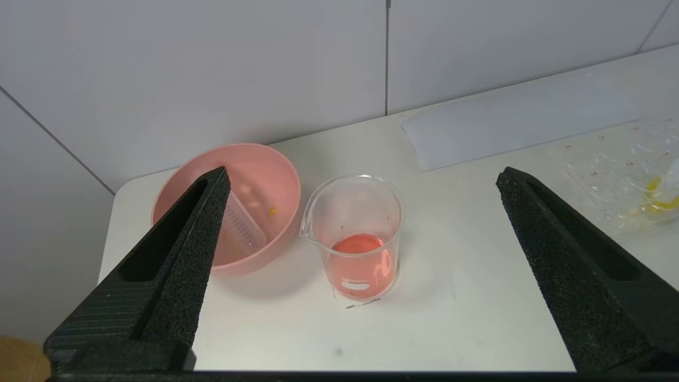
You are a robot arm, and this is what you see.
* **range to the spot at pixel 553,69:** 503mm
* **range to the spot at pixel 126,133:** 410mm
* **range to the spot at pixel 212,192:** 106mm
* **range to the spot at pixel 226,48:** 362mm
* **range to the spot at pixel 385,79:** 450mm
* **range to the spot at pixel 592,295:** 74mm
